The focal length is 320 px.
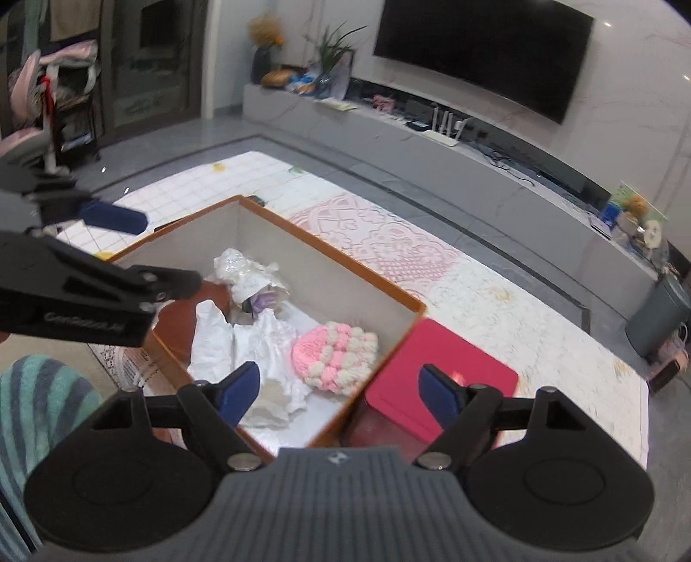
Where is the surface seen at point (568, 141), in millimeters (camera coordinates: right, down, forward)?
(1194, -801, 1257)

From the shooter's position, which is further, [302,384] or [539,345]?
[539,345]

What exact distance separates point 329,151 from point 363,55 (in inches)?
28.02

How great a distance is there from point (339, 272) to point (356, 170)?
1560mm

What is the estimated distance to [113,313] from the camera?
0.106 metres

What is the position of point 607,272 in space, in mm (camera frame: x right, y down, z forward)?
(1353, -105, 1238)

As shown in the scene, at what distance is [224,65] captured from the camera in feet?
6.458

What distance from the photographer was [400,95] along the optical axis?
1.738 metres

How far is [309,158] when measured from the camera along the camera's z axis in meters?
1.804

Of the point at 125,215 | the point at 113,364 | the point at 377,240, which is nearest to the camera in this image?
the point at 125,215

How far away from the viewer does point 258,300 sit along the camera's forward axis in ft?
1.183

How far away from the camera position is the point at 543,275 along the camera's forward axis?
1.348 metres

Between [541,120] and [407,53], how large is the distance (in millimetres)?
839

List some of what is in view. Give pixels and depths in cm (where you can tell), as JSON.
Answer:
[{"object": "striped teal sleeve", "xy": [38, 407]}, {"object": "knitted hat", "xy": [334, 357], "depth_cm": 34.7}, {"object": "white cloth", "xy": [268, 345], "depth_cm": 31.1}, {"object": "magenta lid", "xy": [444, 359]}]

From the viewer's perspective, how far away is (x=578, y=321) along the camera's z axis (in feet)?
3.787

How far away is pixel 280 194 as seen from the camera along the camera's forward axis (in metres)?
0.645

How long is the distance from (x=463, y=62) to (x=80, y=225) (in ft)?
5.915

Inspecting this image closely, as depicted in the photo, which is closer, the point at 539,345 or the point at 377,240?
the point at 539,345
